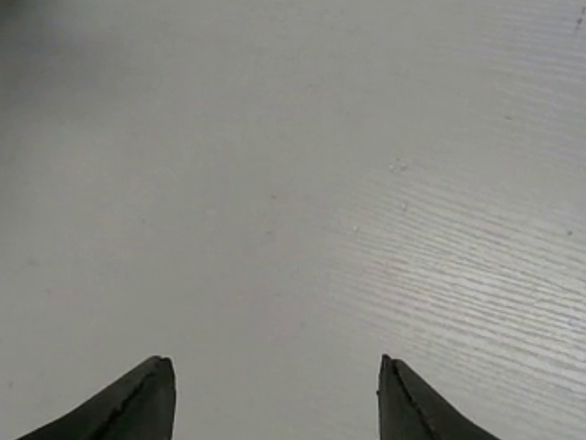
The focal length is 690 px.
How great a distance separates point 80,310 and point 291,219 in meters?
0.146

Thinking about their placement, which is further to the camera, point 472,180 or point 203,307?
point 203,307

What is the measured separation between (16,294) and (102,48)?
17.7cm

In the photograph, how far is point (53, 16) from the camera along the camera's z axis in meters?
0.520

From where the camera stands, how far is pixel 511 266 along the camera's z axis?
1.074 ft

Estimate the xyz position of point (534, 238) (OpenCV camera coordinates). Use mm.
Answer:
(115, 9, 328)

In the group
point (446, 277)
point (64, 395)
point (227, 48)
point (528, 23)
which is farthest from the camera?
point (227, 48)

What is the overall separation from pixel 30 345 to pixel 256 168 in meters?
0.181

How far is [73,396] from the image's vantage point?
40.2 centimetres

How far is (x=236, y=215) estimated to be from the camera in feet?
1.311

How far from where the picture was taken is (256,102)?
42.1 cm

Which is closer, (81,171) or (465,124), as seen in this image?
(465,124)

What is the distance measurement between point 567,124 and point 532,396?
0.135 meters

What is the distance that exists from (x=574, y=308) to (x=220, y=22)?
28.0 cm

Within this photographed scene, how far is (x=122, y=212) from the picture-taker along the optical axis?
1.422 ft

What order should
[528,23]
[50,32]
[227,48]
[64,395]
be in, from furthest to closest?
[50,32]
[227,48]
[64,395]
[528,23]

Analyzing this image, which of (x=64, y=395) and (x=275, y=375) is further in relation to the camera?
(x=64, y=395)

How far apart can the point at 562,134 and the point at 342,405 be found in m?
0.172

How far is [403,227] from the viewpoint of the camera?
356 millimetres

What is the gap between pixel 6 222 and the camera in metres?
0.471

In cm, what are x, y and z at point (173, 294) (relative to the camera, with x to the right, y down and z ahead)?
(-6.9, 4.4, 39.8)

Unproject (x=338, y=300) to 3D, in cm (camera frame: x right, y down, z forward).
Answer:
(2.4, 4.2, 35.7)

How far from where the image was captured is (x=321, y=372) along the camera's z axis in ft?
1.138
